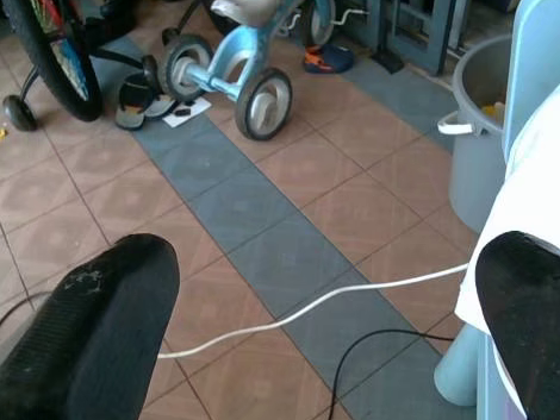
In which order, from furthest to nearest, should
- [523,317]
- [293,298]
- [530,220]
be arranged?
[293,298], [530,220], [523,317]

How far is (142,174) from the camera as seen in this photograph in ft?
3.87

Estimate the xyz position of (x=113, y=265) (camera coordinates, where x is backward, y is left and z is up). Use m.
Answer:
(-0.076, 0.026, -0.009)

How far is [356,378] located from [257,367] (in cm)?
17.6

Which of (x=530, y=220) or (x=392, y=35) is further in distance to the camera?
(x=392, y=35)

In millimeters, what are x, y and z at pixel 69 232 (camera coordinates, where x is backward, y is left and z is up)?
(-1095, 473, -52)

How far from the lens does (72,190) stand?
1174mm

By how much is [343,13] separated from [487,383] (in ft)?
3.76

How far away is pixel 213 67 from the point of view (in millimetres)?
1224

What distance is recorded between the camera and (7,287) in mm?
1023

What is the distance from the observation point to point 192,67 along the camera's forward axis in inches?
49.23

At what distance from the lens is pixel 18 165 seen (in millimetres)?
1251

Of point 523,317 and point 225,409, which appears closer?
point 523,317

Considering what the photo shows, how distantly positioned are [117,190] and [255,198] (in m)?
0.34

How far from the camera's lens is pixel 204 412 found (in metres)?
0.81

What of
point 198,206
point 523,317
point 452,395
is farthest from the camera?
point 198,206

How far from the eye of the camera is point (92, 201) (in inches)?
45.06

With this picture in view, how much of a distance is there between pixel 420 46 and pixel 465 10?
0.14 metres

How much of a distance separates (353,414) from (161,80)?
3.037 ft

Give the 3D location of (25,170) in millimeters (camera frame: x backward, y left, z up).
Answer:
(-1236, 641, 98)

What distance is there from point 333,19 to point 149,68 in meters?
0.51

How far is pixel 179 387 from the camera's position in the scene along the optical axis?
2.750 ft

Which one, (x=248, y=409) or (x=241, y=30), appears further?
(x=241, y=30)
